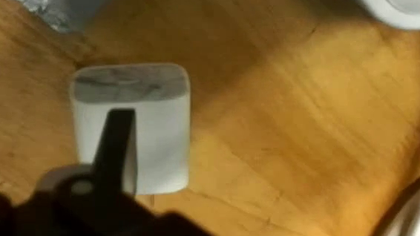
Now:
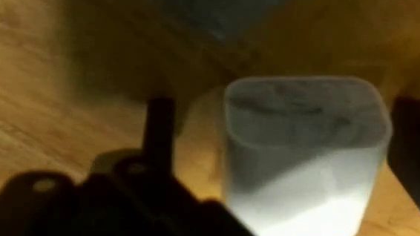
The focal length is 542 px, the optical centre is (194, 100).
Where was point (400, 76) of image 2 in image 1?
[204, 62]
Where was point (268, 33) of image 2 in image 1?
[101, 29]
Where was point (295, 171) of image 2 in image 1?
hidden
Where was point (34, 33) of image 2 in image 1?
out of view
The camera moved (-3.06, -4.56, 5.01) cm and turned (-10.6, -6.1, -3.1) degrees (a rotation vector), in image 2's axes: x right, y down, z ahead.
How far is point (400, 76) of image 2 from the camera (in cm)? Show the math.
In image 1: (204, 62)
Lens distortion: small
Corrected for the turn = (204, 62) rotated by (10.6, 6.1, 3.1) degrees = (268, -40)
Shift in x = 268 − 400 = -132 px
Pixels from centre = 268 − 194 = 74 px
Depth = (focal length × move right − pixels from centre × move ahead) / shift = (542 × (-3.06) − 74 × 5.01) / (-132) = (-1658.52 − 370.74) / (-132) = -2029.26 / (-132) = 15.4 cm
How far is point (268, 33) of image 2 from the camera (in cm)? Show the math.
In image 1: (101, 29)
Lens distortion: small
Corrected for the turn = (101, 29) rotated by (10.6, 6.1, 3.1) degrees = (164, -79)
Shift in y = -79 − 33 = -112 px
Pixels from centre = -79 − 100 = -179 px
Depth = (focal length × move down − pixels from centre × move ahead) / shift = (542 × (-4.56) − (-179) × 5.01) / (-112) = (-2471.52 − (-896.79)) / (-112) = -1574.73 / (-112) = 14.1 cm
